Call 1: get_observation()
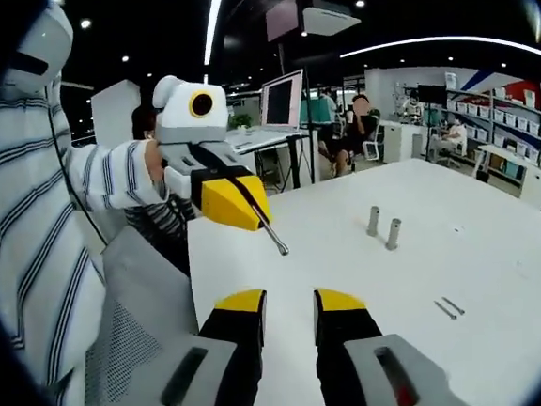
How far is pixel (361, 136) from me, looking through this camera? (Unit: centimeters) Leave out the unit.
220.2
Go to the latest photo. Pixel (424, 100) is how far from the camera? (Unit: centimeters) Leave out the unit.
248.7
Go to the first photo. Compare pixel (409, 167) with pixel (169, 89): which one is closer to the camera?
pixel (169, 89)
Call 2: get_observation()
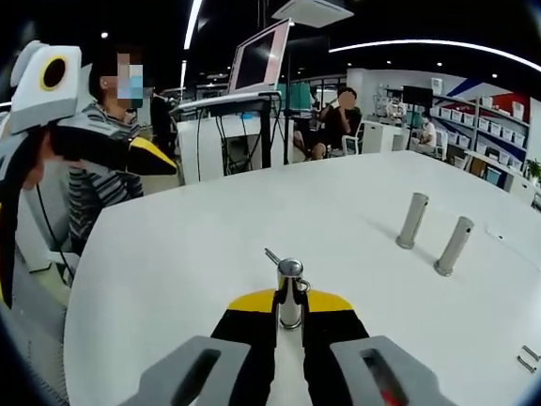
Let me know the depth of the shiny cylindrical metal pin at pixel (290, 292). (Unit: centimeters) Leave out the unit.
10.6
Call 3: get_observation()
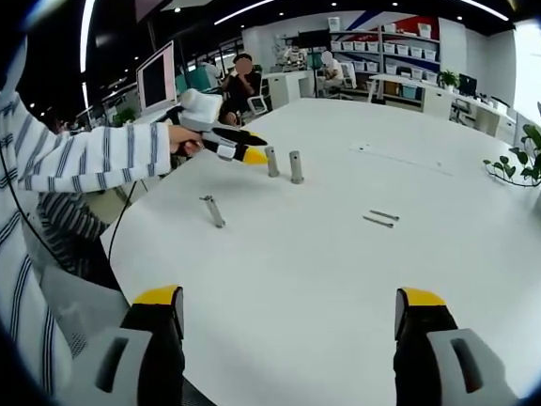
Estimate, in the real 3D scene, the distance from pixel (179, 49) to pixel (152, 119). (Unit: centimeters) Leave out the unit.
146.8
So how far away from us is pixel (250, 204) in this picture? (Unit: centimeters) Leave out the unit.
37.6
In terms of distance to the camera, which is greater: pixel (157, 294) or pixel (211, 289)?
pixel (211, 289)
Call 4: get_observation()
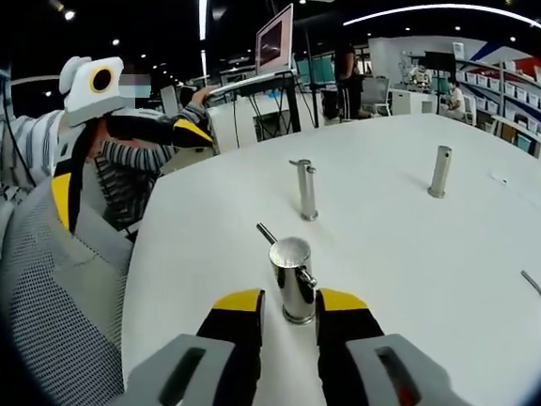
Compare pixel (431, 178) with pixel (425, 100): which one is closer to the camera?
pixel (431, 178)
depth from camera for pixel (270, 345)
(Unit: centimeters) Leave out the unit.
10.6
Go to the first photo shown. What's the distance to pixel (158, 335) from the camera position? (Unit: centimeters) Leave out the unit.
20.9
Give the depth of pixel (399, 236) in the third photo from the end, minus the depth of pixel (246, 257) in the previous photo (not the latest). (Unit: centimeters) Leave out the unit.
-7.8
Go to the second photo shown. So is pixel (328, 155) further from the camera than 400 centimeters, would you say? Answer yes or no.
No
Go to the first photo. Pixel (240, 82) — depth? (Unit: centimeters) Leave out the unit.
473.2
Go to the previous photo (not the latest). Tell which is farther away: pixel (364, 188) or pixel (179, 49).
pixel (179, 49)
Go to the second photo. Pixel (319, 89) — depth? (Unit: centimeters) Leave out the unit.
531.5
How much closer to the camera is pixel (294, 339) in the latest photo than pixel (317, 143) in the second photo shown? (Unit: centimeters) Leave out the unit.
184.4
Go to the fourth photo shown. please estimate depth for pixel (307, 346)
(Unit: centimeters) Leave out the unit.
10.1
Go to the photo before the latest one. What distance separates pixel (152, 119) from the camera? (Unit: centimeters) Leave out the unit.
51.5
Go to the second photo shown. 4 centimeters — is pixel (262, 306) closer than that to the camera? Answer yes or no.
No
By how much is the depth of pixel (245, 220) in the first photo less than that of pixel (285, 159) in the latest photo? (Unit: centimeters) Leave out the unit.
23.6
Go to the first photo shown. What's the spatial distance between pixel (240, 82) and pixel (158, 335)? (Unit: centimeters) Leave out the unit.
574.6
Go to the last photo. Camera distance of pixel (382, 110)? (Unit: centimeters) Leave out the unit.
198.4
